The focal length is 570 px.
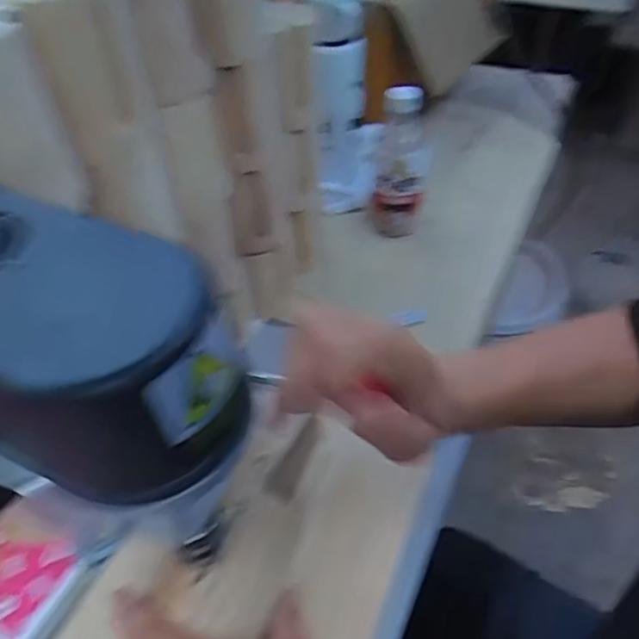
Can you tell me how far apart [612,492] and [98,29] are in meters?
1.297

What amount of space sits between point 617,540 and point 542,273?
22.64 inches

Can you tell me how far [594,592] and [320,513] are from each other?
0.943m

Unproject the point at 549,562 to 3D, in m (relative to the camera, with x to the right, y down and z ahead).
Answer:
(0.469, 0.495, 1.155)

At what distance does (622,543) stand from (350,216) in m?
0.921

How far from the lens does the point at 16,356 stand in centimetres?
18.0

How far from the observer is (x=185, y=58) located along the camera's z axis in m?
0.411

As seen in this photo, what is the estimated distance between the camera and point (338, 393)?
0.273 metres

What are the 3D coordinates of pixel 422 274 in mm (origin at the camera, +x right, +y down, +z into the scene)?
(139, -61, 766)

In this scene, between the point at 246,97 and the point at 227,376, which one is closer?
the point at 227,376

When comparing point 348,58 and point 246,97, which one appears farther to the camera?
point 348,58

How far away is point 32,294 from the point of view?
197mm

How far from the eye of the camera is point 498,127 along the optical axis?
2.922ft

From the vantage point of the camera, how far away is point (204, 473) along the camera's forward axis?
8.36 inches

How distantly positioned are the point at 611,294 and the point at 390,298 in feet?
3.834

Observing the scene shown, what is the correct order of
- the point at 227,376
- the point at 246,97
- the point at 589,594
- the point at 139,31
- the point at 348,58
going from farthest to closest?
the point at 589,594
the point at 348,58
the point at 246,97
the point at 139,31
the point at 227,376

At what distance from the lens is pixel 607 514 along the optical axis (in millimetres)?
1213

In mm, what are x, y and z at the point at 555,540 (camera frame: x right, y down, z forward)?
(491, 461, 1184)

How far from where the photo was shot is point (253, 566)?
0.380m

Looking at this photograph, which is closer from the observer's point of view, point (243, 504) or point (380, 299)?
point (243, 504)

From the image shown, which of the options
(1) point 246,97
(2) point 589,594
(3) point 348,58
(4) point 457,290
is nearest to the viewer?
(1) point 246,97

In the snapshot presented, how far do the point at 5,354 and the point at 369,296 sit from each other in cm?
58.6

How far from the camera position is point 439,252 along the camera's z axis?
2.553 ft
